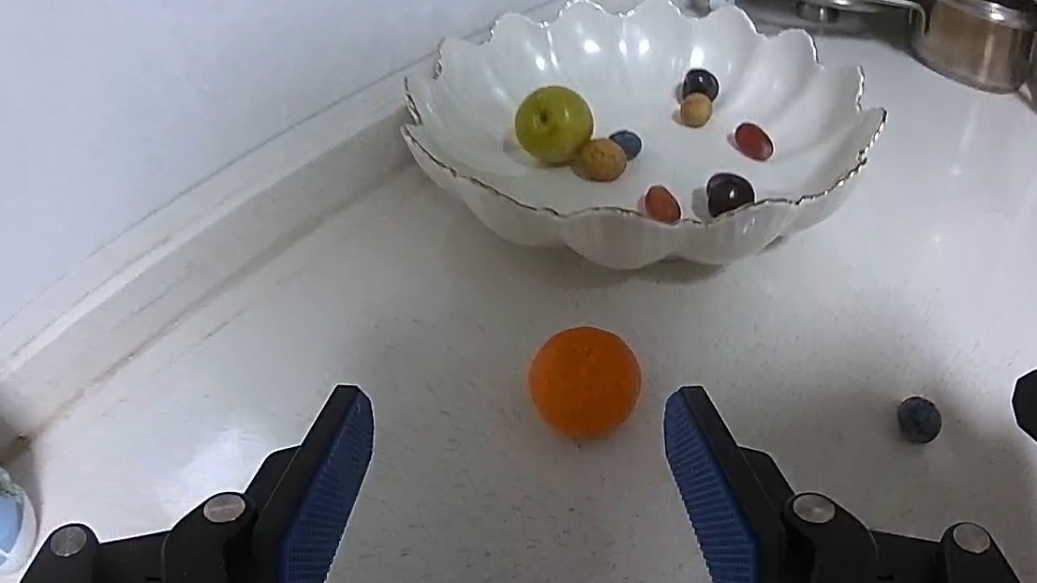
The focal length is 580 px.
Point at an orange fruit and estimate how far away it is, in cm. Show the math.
Position in the image: (584, 371)
Edges: (538, 409), (633, 352)
Size in the image = sqrt((633 - 538)^2 + (409 - 352)^2) = 111 px
True size ≈ 4.3 cm
Distance = focal length * true size / size in the image = 580 * 4.3 / 111 = 22.5 cm
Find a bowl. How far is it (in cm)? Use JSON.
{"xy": [626, 62], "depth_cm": 42.1}
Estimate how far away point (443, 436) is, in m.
0.236
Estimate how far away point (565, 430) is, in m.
0.215
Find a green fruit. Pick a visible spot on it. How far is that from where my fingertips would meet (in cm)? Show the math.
Where the fingertips would meet: at (516, 399), depth ≈ 13.1 cm
Green fruit: at (553, 121), depth ≈ 33.3 cm
Ahead = object depth - fingertip depth = 33.3 - 13.1 = 20.2 cm
Right of the fingertips ≈ 2.1 cm
Down from the fingertips ≈ -11.0 cm
Straight-line distance = sqrt(ahead^2 + right^2 + down^2) = sqrt(20.2^2 + 2.1^2 + (-11.0)^2) = 23.1 cm
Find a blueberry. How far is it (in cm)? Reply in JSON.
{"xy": [917, 413], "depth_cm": 19.4}
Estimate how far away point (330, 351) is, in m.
0.278
